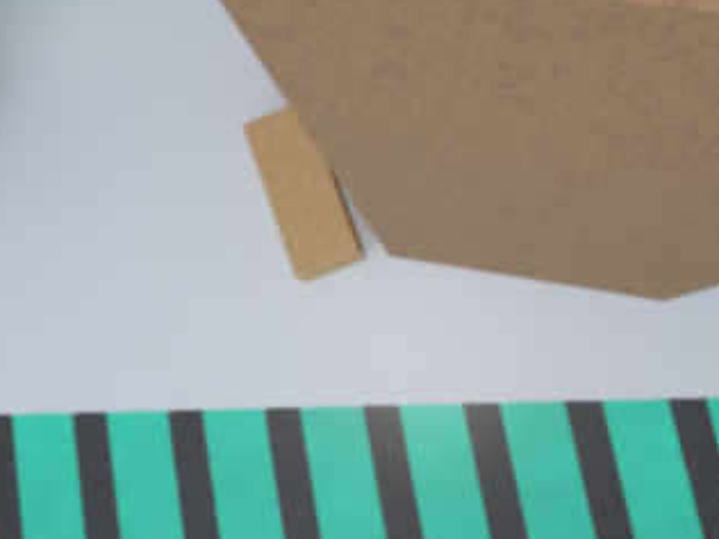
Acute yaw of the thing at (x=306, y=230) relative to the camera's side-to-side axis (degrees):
70°
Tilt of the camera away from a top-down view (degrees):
10°
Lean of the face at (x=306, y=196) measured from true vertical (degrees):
90°
